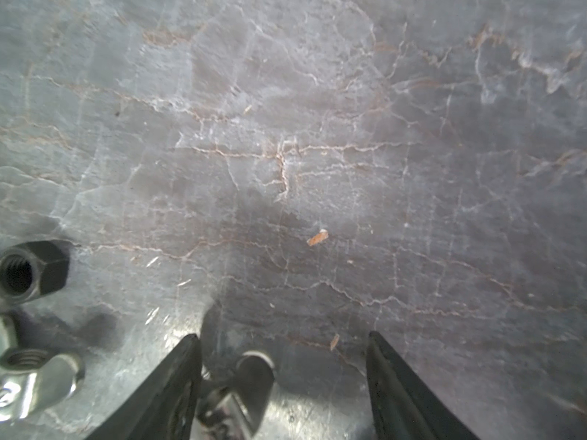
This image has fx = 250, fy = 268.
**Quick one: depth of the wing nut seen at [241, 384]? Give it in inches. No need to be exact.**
4 in

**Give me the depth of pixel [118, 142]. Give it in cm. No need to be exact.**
10 cm

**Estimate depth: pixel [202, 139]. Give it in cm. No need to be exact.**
10 cm

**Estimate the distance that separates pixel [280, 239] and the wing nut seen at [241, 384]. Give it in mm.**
53 mm

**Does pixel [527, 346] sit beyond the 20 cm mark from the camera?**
no

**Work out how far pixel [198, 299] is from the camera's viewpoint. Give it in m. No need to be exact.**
0.10 m

